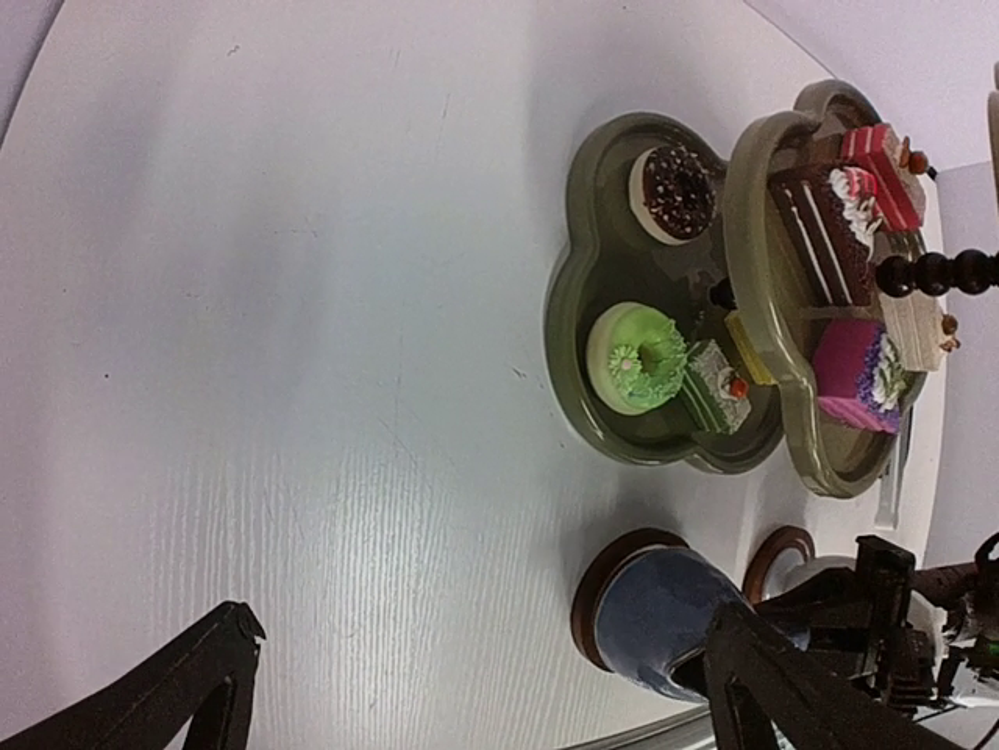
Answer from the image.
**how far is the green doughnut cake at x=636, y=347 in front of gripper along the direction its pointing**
220 mm

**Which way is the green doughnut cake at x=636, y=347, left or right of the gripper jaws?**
Right

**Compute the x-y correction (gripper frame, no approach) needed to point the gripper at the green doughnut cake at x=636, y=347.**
89 mm to the right, then 33 mm down

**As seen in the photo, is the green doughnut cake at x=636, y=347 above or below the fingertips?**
Above

